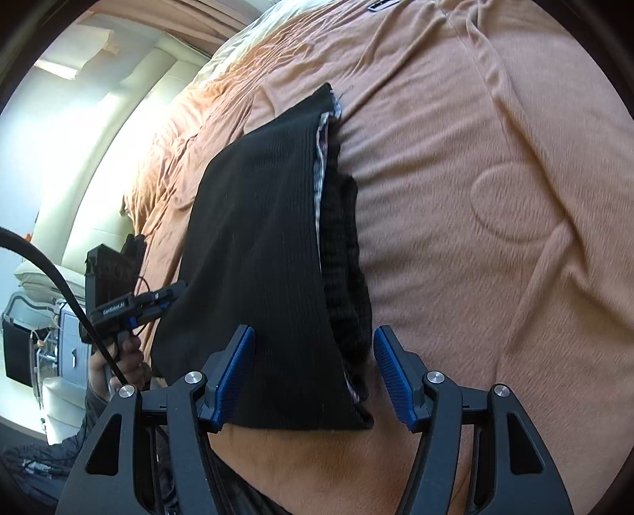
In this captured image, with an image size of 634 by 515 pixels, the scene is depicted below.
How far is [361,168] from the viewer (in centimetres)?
17.5

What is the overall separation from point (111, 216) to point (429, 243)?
1281 mm

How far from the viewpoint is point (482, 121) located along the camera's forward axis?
0.119 metres

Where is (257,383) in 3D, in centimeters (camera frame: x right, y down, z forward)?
(-3.3, 6.5, 13.5)

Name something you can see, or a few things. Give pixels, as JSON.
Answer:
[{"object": "black pants", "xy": [258, 254]}]

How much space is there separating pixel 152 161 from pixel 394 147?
34.41 inches

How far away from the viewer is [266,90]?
375 millimetres

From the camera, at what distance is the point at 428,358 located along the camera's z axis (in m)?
0.109

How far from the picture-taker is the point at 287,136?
0.174m

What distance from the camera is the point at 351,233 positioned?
0.157 metres

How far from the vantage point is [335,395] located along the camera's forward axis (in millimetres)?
113

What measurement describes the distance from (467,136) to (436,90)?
69 millimetres

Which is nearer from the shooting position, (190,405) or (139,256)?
(190,405)

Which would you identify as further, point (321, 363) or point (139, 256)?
point (139, 256)

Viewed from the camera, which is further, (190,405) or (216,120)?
(216,120)

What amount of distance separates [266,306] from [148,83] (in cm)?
158.1

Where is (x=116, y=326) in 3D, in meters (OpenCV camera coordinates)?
(-0.197, 0.055, 0.192)

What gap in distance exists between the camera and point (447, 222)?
0.414ft
